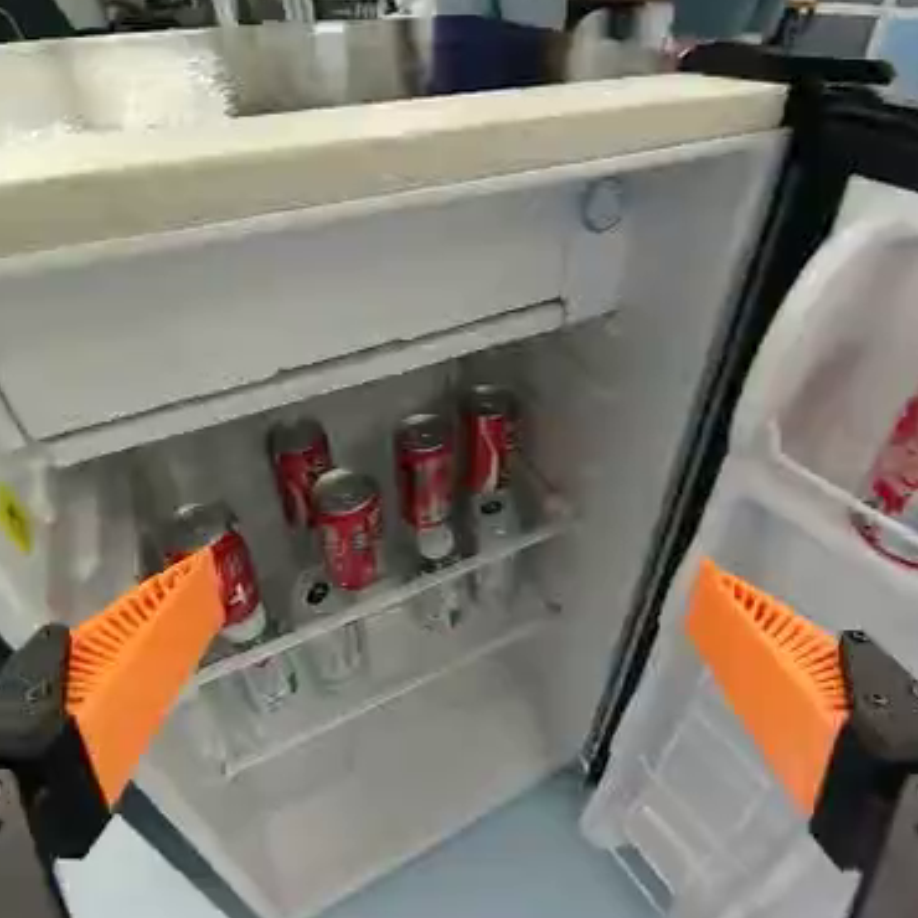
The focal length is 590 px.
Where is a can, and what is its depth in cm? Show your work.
Pixel: (348, 532)
Opposite edges: (313, 532), (380, 532)
Apparent size = 380 - 313 = 67 px
Physical size: about 5.5 cm
Distance = focal length * physical size / apparent size = 590 * 5.5 / 67 = 48.4 cm
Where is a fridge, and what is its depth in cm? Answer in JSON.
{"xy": [266, 169], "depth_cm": 20.3}
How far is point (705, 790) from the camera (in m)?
0.480
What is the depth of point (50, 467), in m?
0.340
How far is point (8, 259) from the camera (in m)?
0.185
